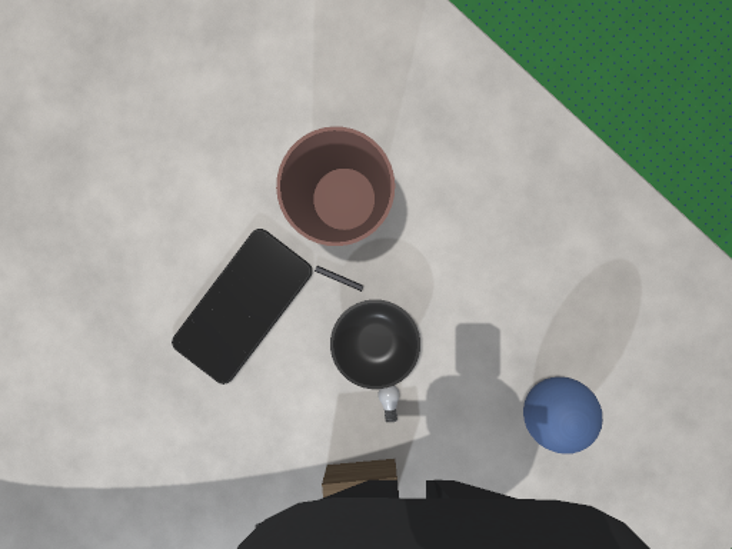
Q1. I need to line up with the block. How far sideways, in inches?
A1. 1.0 to the left

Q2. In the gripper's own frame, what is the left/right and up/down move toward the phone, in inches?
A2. 5.3 to the left, then 0.8 up

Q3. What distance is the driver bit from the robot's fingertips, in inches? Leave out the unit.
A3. 14.7

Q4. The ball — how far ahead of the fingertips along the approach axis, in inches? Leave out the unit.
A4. 12.2

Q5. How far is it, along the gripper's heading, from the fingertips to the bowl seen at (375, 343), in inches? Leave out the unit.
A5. 14.6

